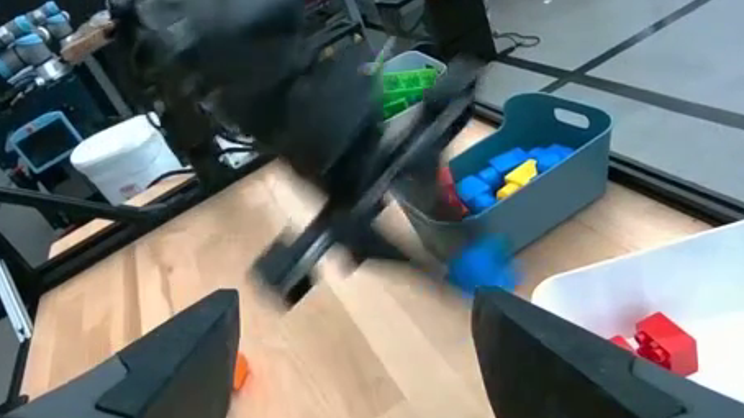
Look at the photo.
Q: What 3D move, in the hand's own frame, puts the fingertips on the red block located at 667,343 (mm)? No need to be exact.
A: About 224 mm right, 143 mm down and 198 mm forward.
